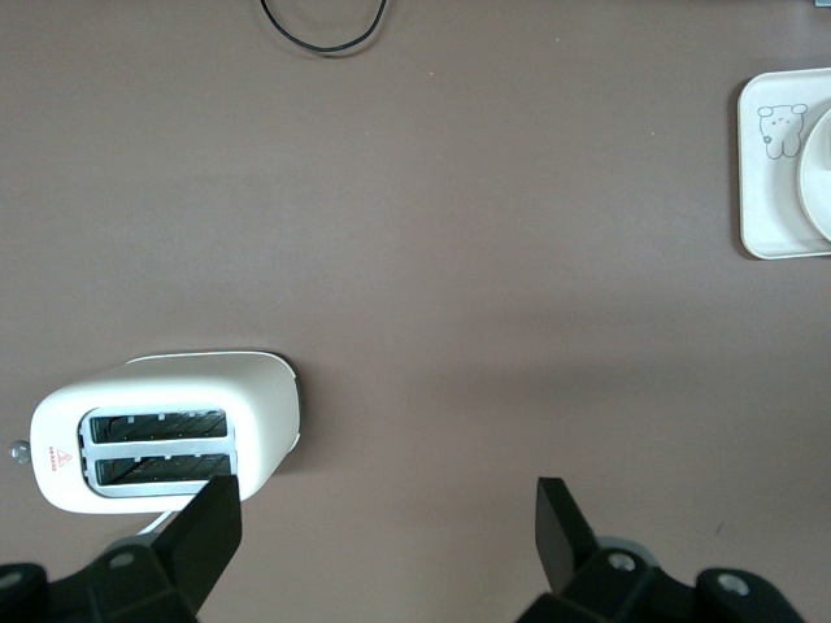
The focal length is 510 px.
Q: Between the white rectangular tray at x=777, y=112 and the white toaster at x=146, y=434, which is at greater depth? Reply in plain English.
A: The white rectangular tray, it's more distant.
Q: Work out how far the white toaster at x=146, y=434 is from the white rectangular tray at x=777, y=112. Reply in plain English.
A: About 80.4cm.
